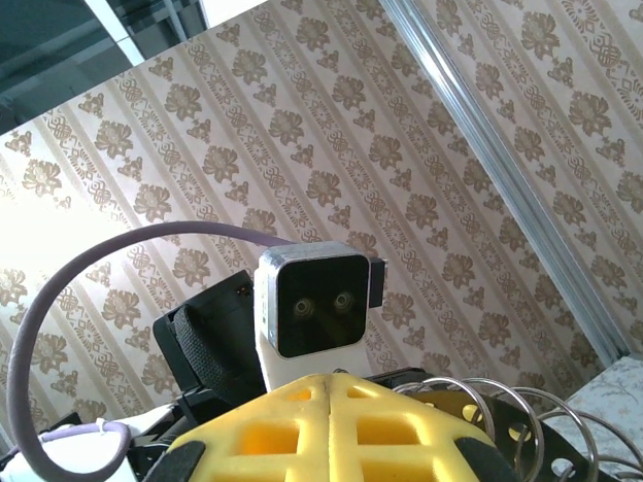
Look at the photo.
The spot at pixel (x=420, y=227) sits 0.782 meters from the camera.
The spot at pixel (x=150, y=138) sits 0.736 meters from the camera.
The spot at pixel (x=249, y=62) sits 0.766 meters from the camera.
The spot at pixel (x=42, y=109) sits 2.675 meters from the camera.
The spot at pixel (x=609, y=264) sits 0.699 meters from the camera.
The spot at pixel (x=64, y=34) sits 2.610 meters from the camera.
